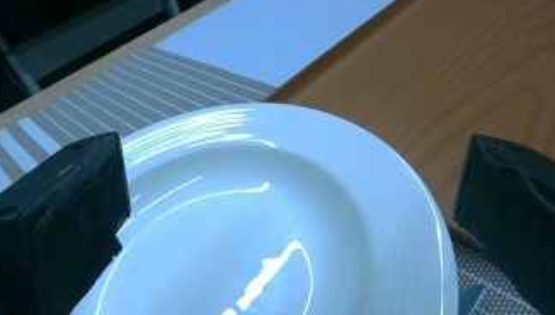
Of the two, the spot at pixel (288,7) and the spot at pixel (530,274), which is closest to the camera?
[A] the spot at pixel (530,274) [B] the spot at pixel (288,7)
A
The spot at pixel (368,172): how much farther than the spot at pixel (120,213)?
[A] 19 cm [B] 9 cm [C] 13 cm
B
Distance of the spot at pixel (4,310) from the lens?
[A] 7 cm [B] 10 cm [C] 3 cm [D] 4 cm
A
